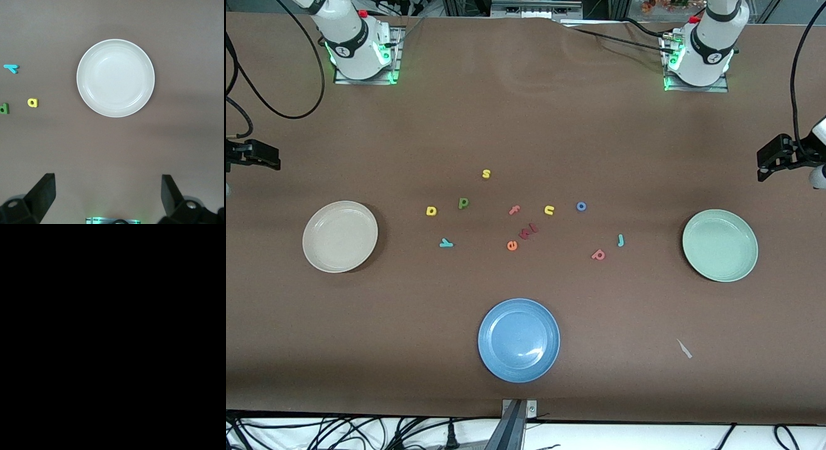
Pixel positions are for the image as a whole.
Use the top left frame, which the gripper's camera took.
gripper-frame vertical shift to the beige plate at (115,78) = 11.4 centimetres up
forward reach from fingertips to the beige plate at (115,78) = 32.8 centimetres
